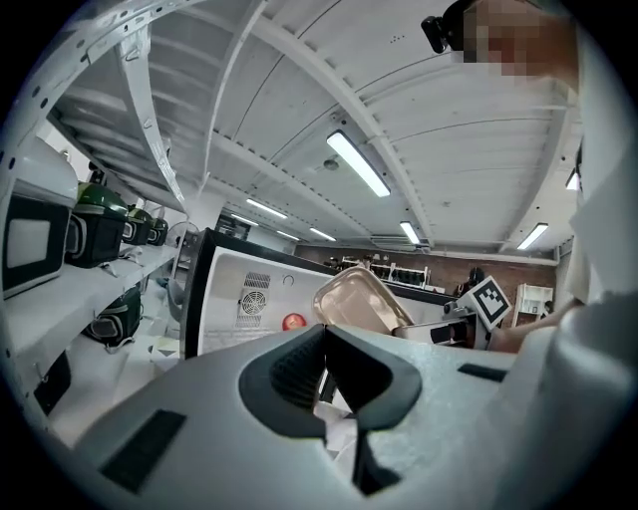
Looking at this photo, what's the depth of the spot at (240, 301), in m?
Around 0.428 metres.
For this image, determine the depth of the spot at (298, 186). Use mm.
Around 2958 millimetres.
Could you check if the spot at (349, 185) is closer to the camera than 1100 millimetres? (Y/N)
N.
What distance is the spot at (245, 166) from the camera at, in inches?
Around 104.3 inches.
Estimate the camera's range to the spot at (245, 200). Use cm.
Around 392.5 centimetres.
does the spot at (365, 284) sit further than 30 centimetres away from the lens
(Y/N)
N.
